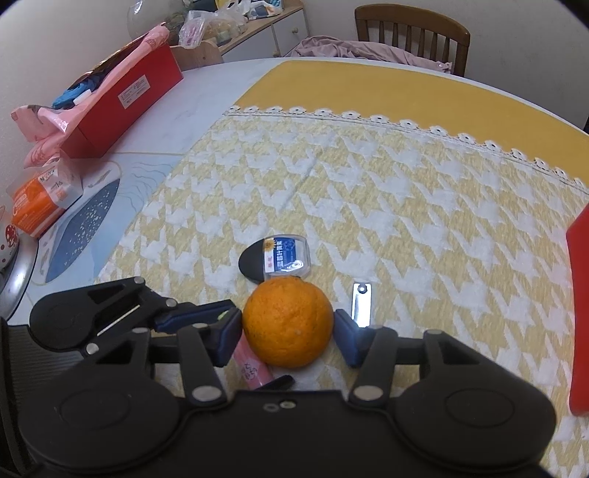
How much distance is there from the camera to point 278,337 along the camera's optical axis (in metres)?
0.12

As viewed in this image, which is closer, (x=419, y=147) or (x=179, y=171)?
(x=419, y=147)

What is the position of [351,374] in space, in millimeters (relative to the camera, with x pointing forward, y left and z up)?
(161, -40, -79)

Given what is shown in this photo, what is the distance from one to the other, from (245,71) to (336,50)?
440mm

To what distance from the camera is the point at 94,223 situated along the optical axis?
1.002 feet

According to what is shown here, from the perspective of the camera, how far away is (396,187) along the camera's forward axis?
228 millimetres

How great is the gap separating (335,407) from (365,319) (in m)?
0.13

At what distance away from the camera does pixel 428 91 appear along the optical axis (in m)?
0.30

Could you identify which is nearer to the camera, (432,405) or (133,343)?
(432,405)

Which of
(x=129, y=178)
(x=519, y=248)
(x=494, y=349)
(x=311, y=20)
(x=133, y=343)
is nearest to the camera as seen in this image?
(x=133, y=343)

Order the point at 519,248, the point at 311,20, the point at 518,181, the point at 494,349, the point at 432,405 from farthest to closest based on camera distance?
the point at 311,20, the point at 518,181, the point at 519,248, the point at 494,349, the point at 432,405

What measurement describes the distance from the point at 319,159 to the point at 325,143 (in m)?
0.02

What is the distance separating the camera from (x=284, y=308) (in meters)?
0.13

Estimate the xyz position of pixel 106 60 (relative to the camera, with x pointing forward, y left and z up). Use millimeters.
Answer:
(321, 334, 347)

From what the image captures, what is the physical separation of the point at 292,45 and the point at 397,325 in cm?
99.0

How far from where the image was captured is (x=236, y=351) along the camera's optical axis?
167 mm

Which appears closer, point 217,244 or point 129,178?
point 217,244

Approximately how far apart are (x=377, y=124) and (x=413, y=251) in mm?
166

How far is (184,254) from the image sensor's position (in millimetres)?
236

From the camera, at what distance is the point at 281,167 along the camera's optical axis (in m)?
0.27

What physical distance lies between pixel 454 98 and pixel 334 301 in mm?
330

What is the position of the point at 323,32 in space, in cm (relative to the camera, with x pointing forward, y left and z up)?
(84.5, -13.7, 89.1)

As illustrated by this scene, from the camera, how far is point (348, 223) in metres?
0.22
